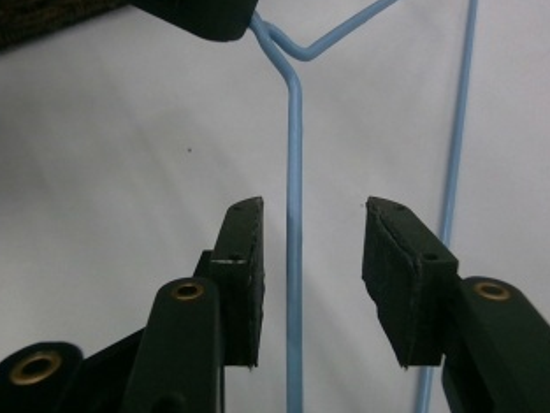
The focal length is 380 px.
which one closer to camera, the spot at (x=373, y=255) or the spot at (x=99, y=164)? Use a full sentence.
Checking the spot at (x=373, y=255) against the spot at (x=99, y=164), the one with less depth is the spot at (x=373, y=255).

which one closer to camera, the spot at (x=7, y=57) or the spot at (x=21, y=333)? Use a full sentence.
Checking the spot at (x=7, y=57) against the spot at (x=21, y=333), the one with less depth is the spot at (x=21, y=333).

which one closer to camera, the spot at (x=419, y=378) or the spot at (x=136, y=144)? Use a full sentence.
Checking the spot at (x=419, y=378) against the spot at (x=136, y=144), the one with less depth is the spot at (x=419, y=378).

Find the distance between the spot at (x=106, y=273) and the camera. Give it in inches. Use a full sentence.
Looking through the camera, the spot at (x=106, y=273) is about 6.6 inches away.

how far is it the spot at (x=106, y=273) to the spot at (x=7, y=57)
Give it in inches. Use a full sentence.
Taking depth into account, the spot at (x=106, y=273) and the spot at (x=7, y=57) are 6.6 inches apart.

